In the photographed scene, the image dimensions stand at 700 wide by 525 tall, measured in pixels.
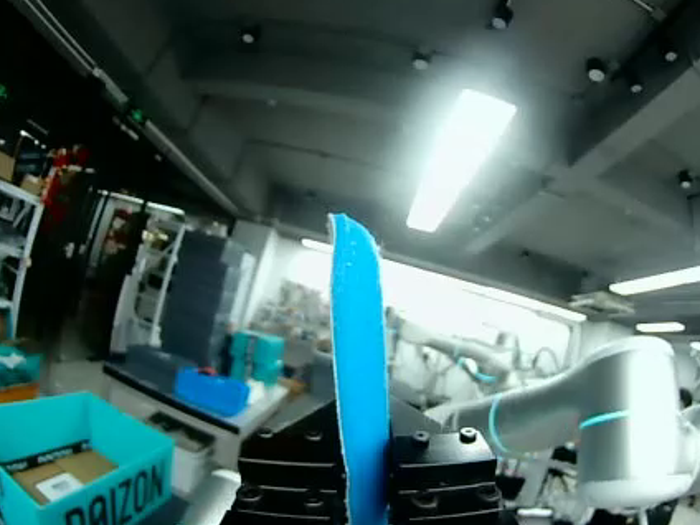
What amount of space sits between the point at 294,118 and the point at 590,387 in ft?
14.099

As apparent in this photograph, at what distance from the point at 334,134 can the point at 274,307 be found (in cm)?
357.5

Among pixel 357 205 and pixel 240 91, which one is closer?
pixel 240 91

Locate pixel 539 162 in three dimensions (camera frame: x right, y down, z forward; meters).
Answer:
(1.627, -0.895, 2.636)

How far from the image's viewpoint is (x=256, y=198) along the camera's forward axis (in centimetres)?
622.2

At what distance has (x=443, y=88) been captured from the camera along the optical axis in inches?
104.52

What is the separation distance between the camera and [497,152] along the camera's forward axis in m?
2.824

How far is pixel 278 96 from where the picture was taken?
9.714 feet

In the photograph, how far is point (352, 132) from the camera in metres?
4.007

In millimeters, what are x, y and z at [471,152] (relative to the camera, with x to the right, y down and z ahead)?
(727, -676, 1961)

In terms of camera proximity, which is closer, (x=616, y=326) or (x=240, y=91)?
(x=240, y=91)

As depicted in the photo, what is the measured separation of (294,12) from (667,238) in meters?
4.886

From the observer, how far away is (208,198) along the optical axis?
6.053 metres

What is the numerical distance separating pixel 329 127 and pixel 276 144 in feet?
3.693

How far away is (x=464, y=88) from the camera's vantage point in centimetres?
148.3

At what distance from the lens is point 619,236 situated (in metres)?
3.693

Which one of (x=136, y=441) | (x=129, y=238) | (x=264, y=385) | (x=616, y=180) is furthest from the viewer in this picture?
(x=129, y=238)

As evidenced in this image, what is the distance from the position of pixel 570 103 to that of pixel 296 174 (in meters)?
4.399

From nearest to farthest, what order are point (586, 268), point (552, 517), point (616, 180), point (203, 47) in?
point (552, 517)
point (616, 180)
point (203, 47)
point (586, 268)

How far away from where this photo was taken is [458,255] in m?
5.991

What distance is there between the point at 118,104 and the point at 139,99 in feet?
0.836

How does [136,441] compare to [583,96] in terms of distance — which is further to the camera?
[583,96]

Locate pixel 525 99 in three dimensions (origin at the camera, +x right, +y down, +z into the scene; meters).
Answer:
(1.411, -1.361, 2.379)
